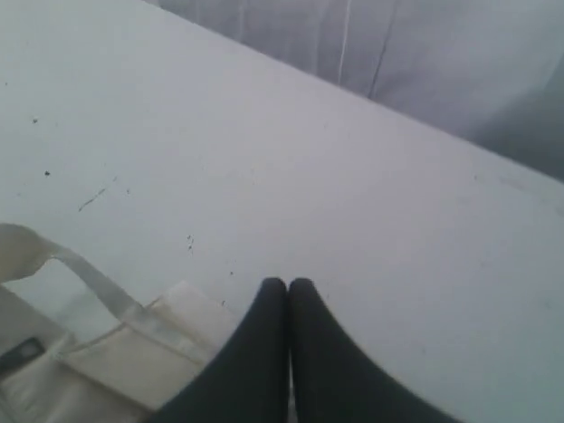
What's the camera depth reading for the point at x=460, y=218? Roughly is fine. That's 36 cm.
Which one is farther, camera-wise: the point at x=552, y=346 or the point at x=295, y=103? It's the point at x=295, y=103.
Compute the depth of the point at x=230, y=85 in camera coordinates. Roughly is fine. Looks like 45 cm.
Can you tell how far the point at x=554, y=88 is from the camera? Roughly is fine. 41 cm.
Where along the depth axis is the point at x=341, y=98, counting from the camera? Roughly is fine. That's 45 cm.
